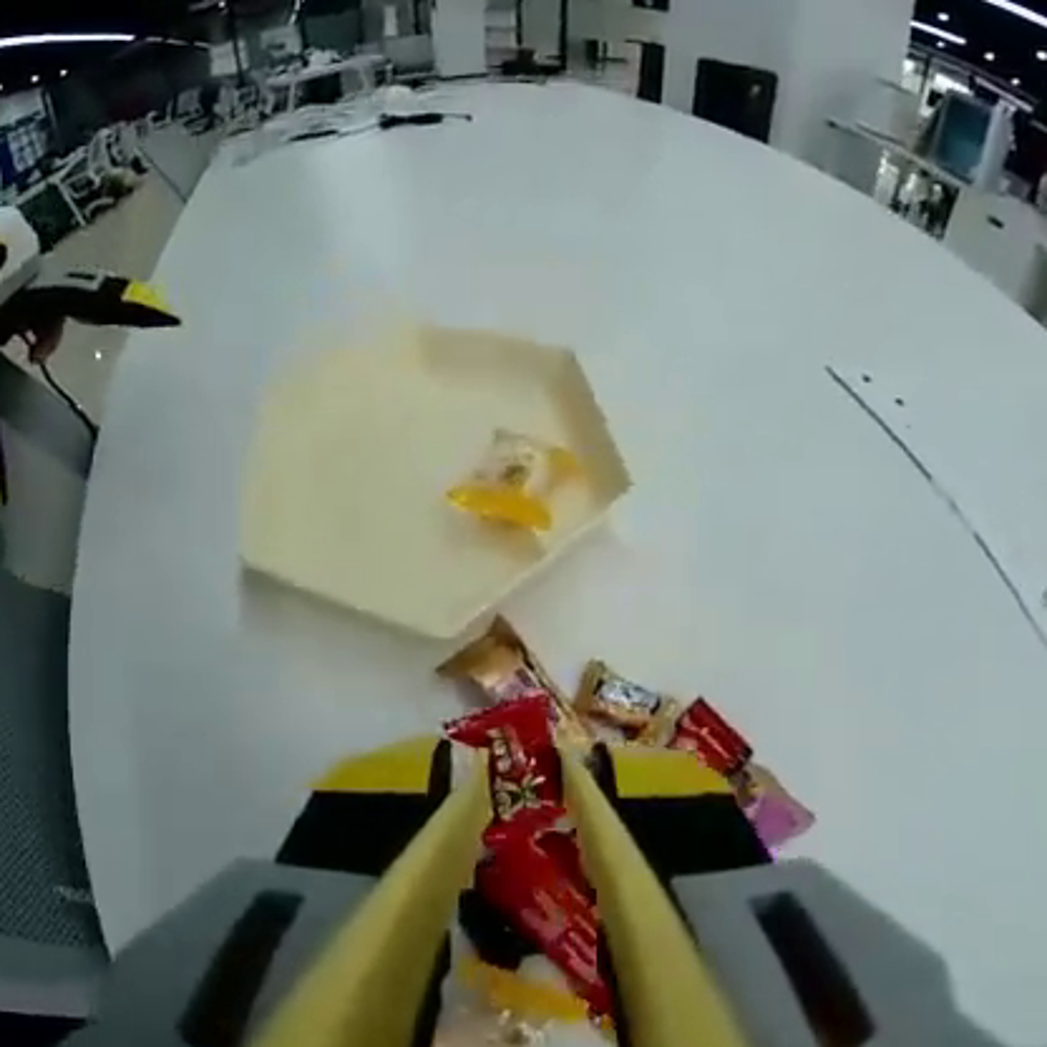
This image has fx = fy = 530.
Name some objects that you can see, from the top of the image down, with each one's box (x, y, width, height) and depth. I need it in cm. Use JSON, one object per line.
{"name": "cream hexagonal tray", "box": [242, 325, 387, 314], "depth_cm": 30.7}
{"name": "yellow wrapped candy", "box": [448, 428, 133, 103], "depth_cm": 26.1}
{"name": "brown wrapped candy", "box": [438, 617, 153, 128], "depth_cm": 21.9}
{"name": "brown wrapped candy", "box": [576, 659, 104, 81], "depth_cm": 21.5}

